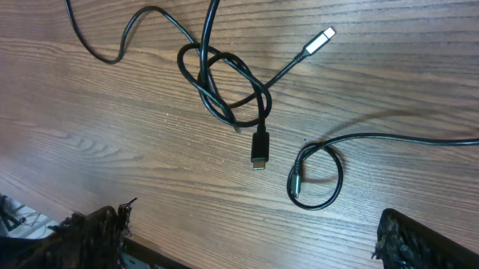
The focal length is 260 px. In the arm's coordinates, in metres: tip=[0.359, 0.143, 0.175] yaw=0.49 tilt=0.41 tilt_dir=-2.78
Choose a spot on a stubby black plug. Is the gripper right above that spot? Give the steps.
Stubby black plug: at (259, 146)
Spot straight below the gripper: (329, 99)
Gap right in the picture ≈ -0.030 m
Gap up in the picture ≈ -0.012 m
Picture right, in the arm's axes = (cos(yaw), sin(yaw)) = (cos(0.49), sin(0.49)) = (0.882, 0.471)
Picture up, in the arm's axes = (-sin(yaw), cos(yaw)) = (-0.471, 0.882)
Move = gap right · picture right + gap up · picture up = -0.030 · (0.882, 0.471) + (-0.012) · (-0.471, 0.882) = (-0.021, -0.025) m
New position = tip + move = (0.359, 0.143) + (-0.021, -0.025) = (0.338, 0.118) m
Distance to move = √((-0.021)² + (-0.025)²) = 0.033 m
Lined up (within 0.02 m)? 0.033 ≥ 0.02, so no
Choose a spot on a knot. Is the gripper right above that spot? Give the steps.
Knot: at (227, 88)
Spot straight below the gripper: (329, 99)
Gap right in the picture ≈ -0.112 m
Gap up in the picture ≈ -0.002 m
Picture right, in the arm's axes = (cos(yaw), sin(yaw)) = (cos(0.49), sin(0.49)) = (0.882, 0.471)
Picture up, in the arm's axes = (-sin(yaw), cos(yaw)) = (-0.471, 0.882)
Move = gap right · picture right + gap up · picture up = -0.112 · (0.882, 0.471) + (-0.002) · (-0.471, 0.882) = (-0.098, -0.055) m
New position = tip + move = (0.359, 0.143) + (-0.098, -0.055) = (0.261, 0.088) m
Distance to move = √((-0.098)² + (-0.055)²) = 0.112 m
Lined up (within 0.02 m)? 0.112 ≥ 0.02, so no
